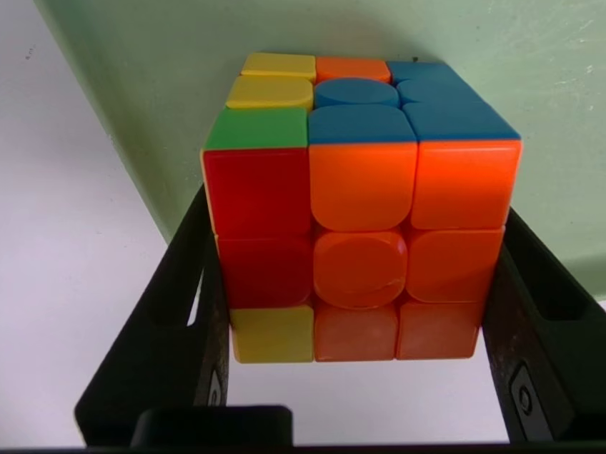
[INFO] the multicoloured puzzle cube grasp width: 6.1 cm.
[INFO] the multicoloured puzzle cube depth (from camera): 8.7 cm.
